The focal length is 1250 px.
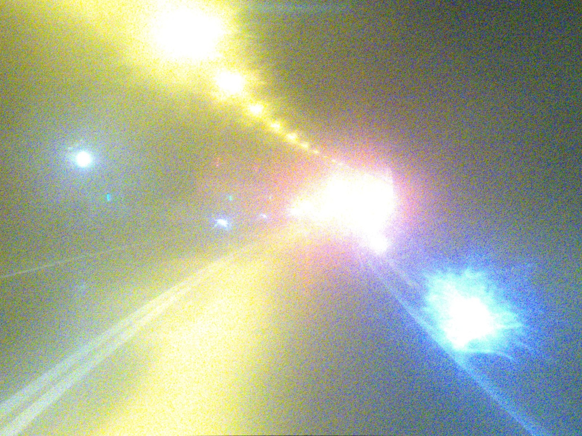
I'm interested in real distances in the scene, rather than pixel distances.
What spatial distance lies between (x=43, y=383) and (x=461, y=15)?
45.4 feet

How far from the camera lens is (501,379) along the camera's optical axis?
10.4m

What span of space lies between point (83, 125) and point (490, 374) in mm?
35417

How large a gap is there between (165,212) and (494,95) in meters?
41.9

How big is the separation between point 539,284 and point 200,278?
8031 mm

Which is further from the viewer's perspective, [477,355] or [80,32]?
[80,32]

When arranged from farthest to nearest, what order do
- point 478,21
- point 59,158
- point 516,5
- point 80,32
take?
1. point 59,158
2. point 80,32
3. point 478,21
4. point 516,5

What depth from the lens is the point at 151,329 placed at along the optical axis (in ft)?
46.7

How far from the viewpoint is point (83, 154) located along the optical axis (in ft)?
147

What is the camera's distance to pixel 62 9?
79.9 feet

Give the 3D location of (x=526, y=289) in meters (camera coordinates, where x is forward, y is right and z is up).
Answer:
(17.97, 3.39, -1.02)

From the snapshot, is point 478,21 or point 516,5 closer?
point 516,5

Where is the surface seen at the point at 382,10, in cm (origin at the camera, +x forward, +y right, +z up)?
(2404, 176, 399)

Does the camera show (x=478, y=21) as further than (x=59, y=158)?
No

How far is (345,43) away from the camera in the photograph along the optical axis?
2918 cm

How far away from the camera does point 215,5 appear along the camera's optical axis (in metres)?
23.4

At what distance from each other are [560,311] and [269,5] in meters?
11.6

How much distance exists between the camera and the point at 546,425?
832 cm

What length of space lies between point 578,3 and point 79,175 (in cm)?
3269

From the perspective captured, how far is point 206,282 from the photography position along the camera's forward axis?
71.5 feet

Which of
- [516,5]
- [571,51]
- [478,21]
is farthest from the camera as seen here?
[478,21]

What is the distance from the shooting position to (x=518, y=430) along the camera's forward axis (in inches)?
320

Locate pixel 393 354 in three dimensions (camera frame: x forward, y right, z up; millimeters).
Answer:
(12452, 1027, -1356)
